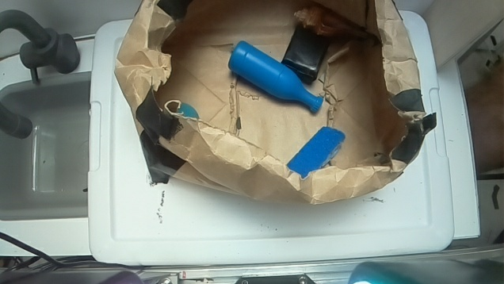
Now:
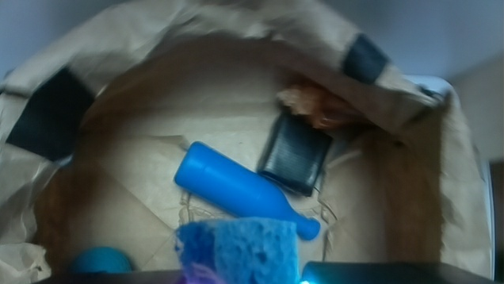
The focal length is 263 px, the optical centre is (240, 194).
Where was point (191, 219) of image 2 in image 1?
[237, 96]
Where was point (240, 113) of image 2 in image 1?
[270, 33]
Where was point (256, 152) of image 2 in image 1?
[280, 56]
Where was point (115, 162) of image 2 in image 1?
[190, 62]
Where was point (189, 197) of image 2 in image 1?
[236, 82]
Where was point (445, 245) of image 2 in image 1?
[385, 62]
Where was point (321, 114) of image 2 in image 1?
[321, 23]
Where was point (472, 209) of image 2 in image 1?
[396, 37]
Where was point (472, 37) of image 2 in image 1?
out of view
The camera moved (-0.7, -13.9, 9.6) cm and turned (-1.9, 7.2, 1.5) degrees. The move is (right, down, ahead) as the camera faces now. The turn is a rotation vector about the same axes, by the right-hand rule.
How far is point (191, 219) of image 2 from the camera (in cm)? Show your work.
Match in image 1: (237, 96)
Lens distortion: small
With the camera's turn undone = (237, 96) rotated by (1.9, -7.2, -1.5) degrees = (201, 85)
Shift in y = 85 − 219 = -134 px
Pixels from centre = 85 − 194 = -109 px
Depth = (focal length × move down − pixels from centre × move ahead) / shift = (263 × (-13.9) − (-109) × 9.6) / (-134) = (-3655.7 − (-1046.4)) / (-134) = -2609.3 / (-134) = 19.5 cm
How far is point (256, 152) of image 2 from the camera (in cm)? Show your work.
Match in image 1: (280, 56)
Lens distortion: small
With the camera's turn undone = (280, 56) rotated by (1.9, -7.2, -1.5) degrees = (243, 46)
Shift in y = 46 − 152 = -106 px
Pixels from centre = 46 − 194 = -148 px
Depth = (focal length × move down − pixels from centre × move ahead) / shift = (263 × (-13.9) − (-148) × 9.6) / (-106) = (-3655.7 − (-1420.8)) / (-106) = -2234.9 / (-106) = 21.1 cm
